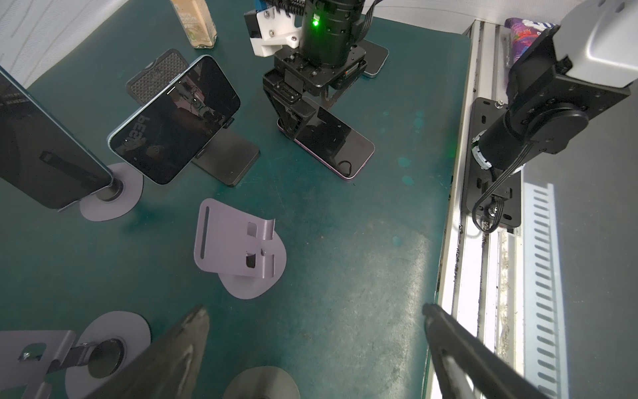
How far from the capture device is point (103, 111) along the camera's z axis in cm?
37.0

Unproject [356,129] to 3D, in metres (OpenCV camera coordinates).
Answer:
(0.065, -0.091, 0.352)

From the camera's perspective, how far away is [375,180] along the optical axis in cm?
32.0

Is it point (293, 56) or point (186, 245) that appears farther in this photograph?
point (186, 245)

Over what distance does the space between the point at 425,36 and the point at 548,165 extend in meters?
0.30

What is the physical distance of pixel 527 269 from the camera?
0.27m

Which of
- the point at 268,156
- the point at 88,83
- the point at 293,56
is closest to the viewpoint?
the point at 293,56

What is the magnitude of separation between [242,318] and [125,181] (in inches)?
9.85

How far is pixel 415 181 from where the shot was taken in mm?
318

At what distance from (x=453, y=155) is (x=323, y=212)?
214 millimetres

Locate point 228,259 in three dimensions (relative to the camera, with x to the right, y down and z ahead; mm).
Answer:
(-75, 55, 194)

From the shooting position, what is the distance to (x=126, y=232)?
293mm

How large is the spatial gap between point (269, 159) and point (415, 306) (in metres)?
0.26

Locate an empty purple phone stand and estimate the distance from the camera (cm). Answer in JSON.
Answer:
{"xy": [234, 248], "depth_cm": 20.3}

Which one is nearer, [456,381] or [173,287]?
[456,381]

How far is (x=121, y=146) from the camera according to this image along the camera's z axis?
8.78 inches

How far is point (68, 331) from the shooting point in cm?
19.5

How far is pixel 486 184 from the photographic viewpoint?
0.30m
